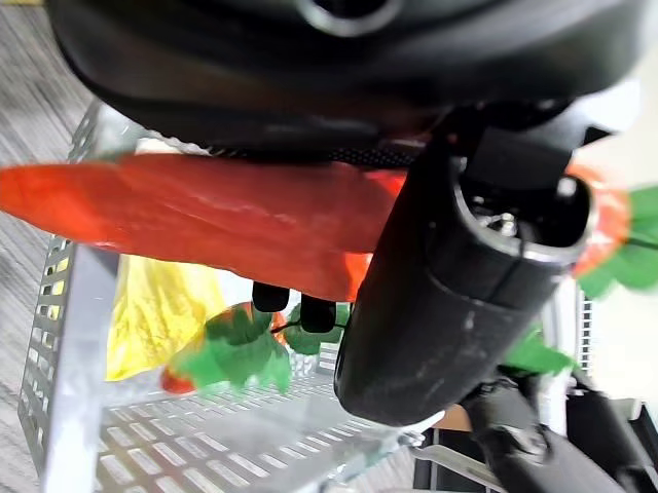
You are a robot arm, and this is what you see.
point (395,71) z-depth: 46 mm
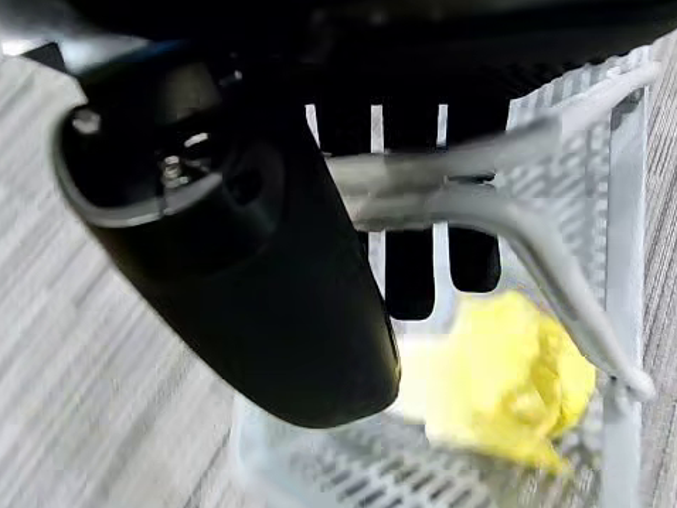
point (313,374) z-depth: 81 mm
